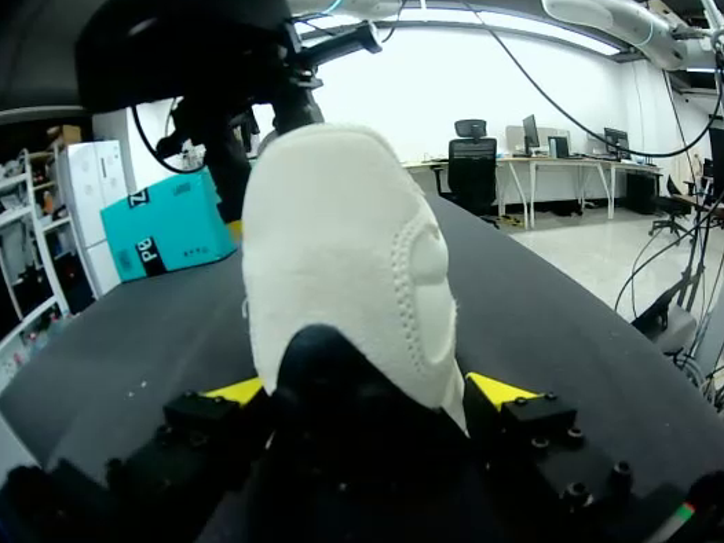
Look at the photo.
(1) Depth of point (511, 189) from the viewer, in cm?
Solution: The depth is 314.3 cm.
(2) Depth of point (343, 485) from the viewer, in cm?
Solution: The depth is 7.7 cm.
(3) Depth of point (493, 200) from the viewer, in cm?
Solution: The depth is 243.8 cm.
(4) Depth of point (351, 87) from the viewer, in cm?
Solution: The depth is 279.7 cm.
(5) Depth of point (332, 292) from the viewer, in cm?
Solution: The depth is 7.5 cm.
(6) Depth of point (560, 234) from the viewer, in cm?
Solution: The depth is 244.0 cm.
